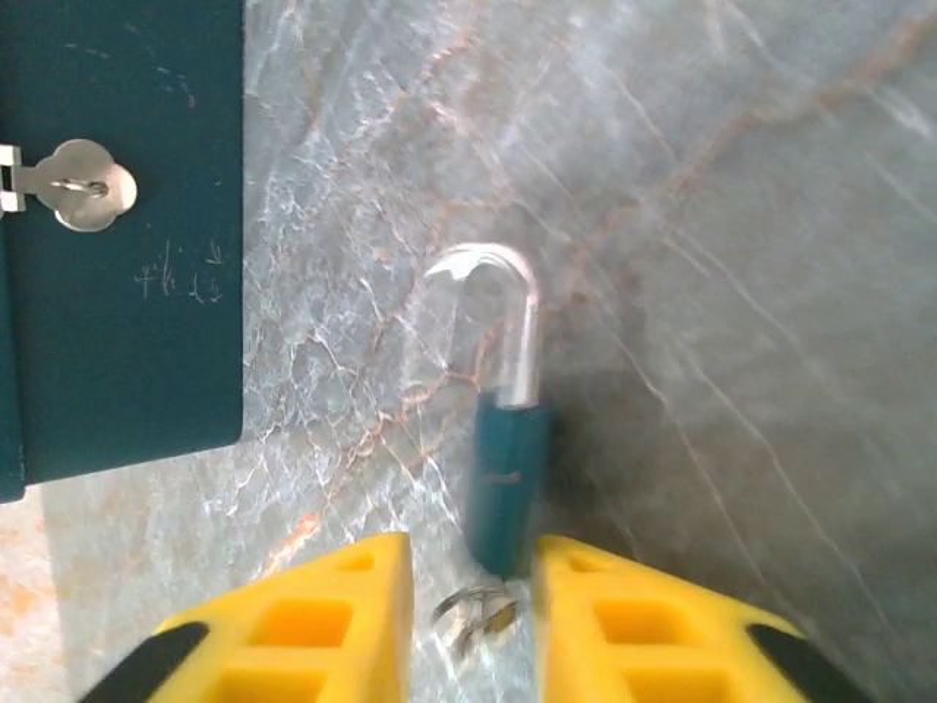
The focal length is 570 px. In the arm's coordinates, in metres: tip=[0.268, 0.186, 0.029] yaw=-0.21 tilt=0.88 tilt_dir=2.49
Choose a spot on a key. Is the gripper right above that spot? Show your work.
Key: at (480, 612)
Going straight down, the gripper lands at: (483, 559)
Offset right in the picture ≈ -0.015 m
Offset up in the picture ≈ -0.022 m
Picture right, in the arm's axes = (cos(yaw), sin(yaw)) = (cos(-0.21), sin(-0.21)) = (0.978, -0.208)
Picture up, in the arm's axes = (-sin(yaw), cos(yaw)) = (0.208, 0.978)
Move = offset right × picture right + offset up × picture up = -0.015 × (0.978, -0.208) + (-0.022) × (0.208, 0.978) = (-0.019, -0.018) m
Target = tip + move = (0.268, 0.186) + (-0.019, -0.018) = (0.249, 0.168) m
Length of the move = √((-0.019)² + (-0.018)²) = 0.026 m
Lined up (within 0.02 m)? 0.026 ≥ 0.02, so no
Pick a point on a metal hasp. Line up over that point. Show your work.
Metal hasp: at (66, 183)
Going straight down, the gripper lands at: (483, 559)
Offset right in the picture ≈ -0.114 m
Offset up in the picture ≈ 0.070 m
Picture right, in the arm's axes = (cos(yaw), sin(yaw)) = (cos(-0.21), sin(-0.21)) = (0.978, -0.208)
Picture up, in the arm's axes = (-sin(yaw), cos(yaw)) = (0.208, 0.978)
Move = offset right × picture right + offset up × picture up = -0.114 × (0.978, -0.208) + 0.070 × (0.208, 0.978) = (-0.097, 0.092) m
Target = tip + move = (0.268, 0.186) + (-0.097, 0.092) = (0.171, 0.278) m
Length of the move = √((-0.097)² + 0.092²) = 0.134 m
Lined up before moving (within 0.02 m)? 0.134 ≥ 0.02, so no
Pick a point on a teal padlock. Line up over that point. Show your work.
Teal padlock: at (508, 476)
Going straight down, the gripper lands at: (483, 559)
Offset right in the picture ≈ 0.006 m
Offset up in the picture ≈ 0.016 m
Picture right, in the arm's axes = (cos(yaw), sin(yaw)) = (cos(-0.21), sin(-0.21)) = (0.978, -0.208)
Picture up, in the arm's axes = (-sin(yaw), cos(yaw)) = (0.208, 0.978)
Move = offset right × picture right + offset up × picture up = 0.006 × (0.978, -0.208) + 0.016 × (0.208, 0.978) = (0.009, 0.014) m
Target = tip + move = (0.268, 0.186) + (0.009, 0.014) = (0.277, 0.200) m
Length of the move = √(0.009² + 0.014²) = 0.017 m
Lined up before moving (within 0.02 m)? 0.017 < 0.02, so yes
